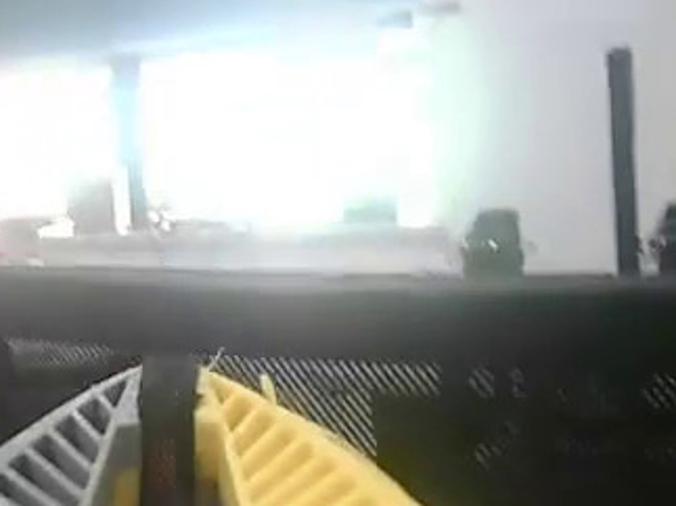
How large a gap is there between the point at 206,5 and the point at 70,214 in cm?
71.6

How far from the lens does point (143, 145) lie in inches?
103.50

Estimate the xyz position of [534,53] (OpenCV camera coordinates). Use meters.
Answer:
(0.454, -0.464, 2.235)

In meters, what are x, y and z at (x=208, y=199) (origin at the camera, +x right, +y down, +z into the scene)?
(-0.351, -0.144, 2.551)

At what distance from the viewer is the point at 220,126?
254.0 centimetres

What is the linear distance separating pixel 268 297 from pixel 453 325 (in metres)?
0.072

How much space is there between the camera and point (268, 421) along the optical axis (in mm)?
119

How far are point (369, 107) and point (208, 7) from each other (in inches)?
21.46

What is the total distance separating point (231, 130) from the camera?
99.58 inches

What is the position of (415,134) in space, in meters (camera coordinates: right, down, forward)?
(0.189, -0.290, 2.342)

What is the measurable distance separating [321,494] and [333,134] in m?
2.336

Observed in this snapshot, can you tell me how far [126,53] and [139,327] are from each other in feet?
7.672

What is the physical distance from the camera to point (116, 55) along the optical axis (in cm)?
263.2

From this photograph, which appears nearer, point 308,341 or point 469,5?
point 308,341

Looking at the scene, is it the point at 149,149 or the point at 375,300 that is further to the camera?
the point at 149,149

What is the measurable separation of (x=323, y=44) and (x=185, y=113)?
0.442m

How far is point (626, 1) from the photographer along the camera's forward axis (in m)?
2.156

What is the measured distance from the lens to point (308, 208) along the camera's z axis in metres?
2.443

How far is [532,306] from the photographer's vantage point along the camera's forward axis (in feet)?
1.147

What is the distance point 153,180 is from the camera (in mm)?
2619

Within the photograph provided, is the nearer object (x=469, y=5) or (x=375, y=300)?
(x=375, y=300)
